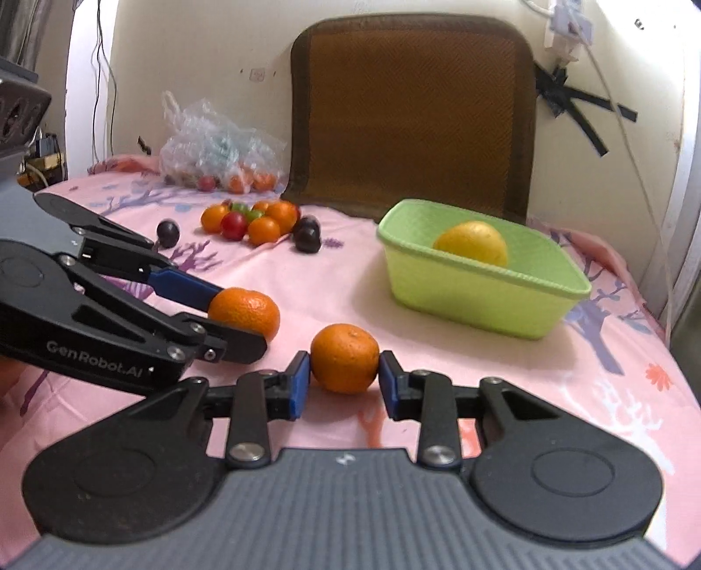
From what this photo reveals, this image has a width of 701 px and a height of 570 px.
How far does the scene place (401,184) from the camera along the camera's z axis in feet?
1.594

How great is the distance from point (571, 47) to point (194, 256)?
0.552m

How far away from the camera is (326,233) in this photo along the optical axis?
0.377m

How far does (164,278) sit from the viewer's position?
0.514 ft

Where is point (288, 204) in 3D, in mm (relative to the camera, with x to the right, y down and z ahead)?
(-57, -82, 345)

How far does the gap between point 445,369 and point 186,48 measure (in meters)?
0.786

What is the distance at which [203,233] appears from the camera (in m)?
0.341

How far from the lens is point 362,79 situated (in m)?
0.441

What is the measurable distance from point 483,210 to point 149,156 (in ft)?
2.569

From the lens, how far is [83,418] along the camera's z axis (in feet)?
0.385

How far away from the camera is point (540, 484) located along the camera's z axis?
4.1 cm

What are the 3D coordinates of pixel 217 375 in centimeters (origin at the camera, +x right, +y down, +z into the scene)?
(-6.8, 5.2, 16.5)

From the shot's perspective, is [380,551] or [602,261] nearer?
[380,551]

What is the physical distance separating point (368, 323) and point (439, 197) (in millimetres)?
318

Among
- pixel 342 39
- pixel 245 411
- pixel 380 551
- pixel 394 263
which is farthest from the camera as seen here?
pixel 342 39

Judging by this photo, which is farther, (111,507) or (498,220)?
(498,220)

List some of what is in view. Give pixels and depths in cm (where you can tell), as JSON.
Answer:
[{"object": "single yellow lemon-like fruit", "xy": [474, 241], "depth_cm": 22.8}, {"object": "light green plastic tub", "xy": [482, 303], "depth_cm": 21.5}, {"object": "crinkled clear plastic bag", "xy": [215, 149]}, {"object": "brown woven mat", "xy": [412, 110], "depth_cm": 43.4}]

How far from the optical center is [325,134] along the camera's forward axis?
50.6cm
